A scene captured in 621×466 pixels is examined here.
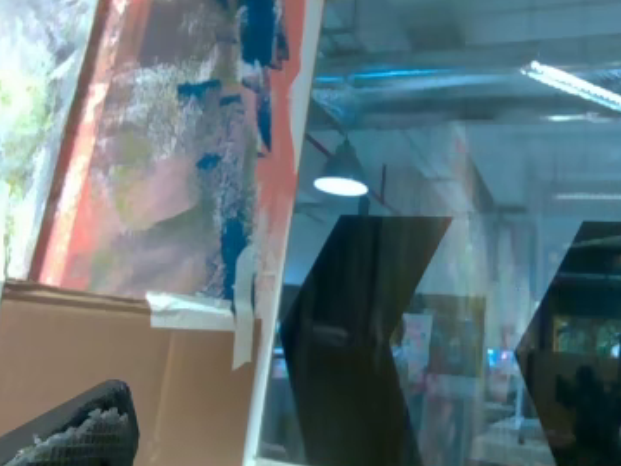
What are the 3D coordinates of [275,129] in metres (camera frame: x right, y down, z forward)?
(-0.059, -0.187, 1.018)

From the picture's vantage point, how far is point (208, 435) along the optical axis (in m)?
0.86

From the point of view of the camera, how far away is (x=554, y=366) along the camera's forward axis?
0.80 meters

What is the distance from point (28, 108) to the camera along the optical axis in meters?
0.60

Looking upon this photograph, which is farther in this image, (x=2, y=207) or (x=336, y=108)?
(x=336, y=108)

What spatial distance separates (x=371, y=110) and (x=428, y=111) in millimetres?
112

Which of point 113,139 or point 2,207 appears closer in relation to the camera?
point 2,207

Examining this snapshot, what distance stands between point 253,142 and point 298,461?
535mm

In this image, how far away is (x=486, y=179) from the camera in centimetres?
91.0

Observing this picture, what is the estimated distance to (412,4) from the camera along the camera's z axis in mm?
1045

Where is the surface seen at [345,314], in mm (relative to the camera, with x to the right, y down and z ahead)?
(62, 140, 977)

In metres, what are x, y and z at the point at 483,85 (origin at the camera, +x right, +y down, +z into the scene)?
(0.304, -0.259, 0.949)

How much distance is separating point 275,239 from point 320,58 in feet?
1.25

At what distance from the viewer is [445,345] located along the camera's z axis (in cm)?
88.3

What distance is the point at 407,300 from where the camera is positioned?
3.051ft

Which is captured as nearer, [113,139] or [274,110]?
[113,139]

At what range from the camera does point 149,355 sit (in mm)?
754

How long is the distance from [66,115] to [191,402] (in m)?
0.42

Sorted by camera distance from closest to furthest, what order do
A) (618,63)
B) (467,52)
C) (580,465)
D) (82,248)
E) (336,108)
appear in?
(82,248), (580,465), (618,63), (467,52), (336,108)

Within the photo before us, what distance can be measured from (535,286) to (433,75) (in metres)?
0.42

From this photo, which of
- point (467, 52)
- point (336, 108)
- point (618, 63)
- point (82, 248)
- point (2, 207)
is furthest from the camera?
point (336, 108)

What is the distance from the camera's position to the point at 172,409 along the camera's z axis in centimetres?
79.2

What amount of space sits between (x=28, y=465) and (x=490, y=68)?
3.262ft
